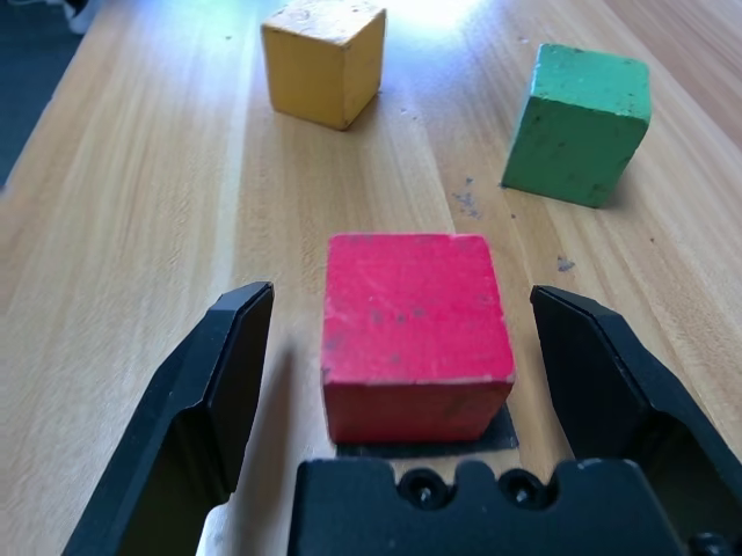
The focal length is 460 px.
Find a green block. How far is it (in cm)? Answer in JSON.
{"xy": [586, 116], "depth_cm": 15.1}
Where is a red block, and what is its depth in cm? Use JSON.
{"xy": [419, 367], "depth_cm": 9.1}
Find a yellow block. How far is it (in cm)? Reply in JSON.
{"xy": [322, 45], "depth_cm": 17.6}
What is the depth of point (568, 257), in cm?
15.8
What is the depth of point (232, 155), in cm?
19.2
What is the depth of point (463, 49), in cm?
24.7
